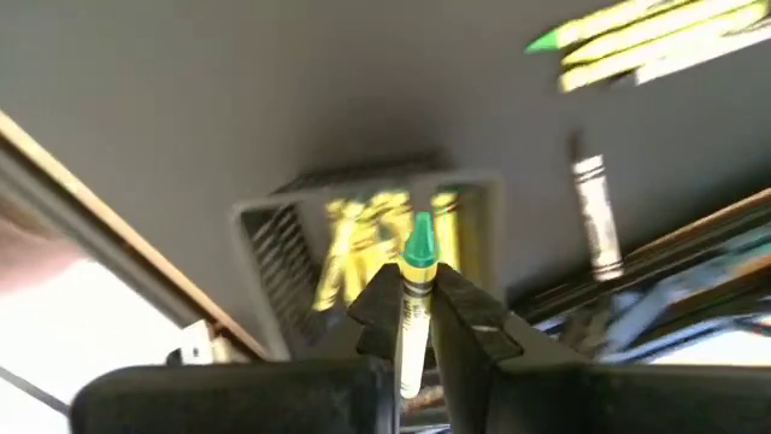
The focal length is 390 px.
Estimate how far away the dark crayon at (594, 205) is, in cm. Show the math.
True size ≈ 1.6 cm
Edge pixels: (580, 208), (610, 202)
Apparent size = sqrt((610 - 580)^2 + (208 - 202)^2) = 31 px
Depth = focal length * true size / apparent size = 390 * 1.6 / 31 = 20.1 cm
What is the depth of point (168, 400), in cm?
3.8
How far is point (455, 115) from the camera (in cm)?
19.1
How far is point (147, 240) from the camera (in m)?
0.23
